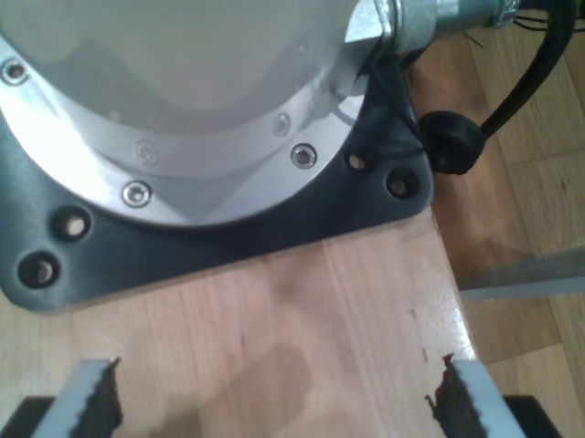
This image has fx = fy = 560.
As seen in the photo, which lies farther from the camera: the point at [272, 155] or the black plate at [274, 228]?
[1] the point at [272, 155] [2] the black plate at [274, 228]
2
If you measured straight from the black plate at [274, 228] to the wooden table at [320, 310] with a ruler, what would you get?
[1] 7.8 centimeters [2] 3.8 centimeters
2
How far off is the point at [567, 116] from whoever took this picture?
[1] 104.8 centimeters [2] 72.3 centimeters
1
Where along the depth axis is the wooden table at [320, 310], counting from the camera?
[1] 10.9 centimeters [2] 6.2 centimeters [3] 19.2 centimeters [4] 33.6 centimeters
3
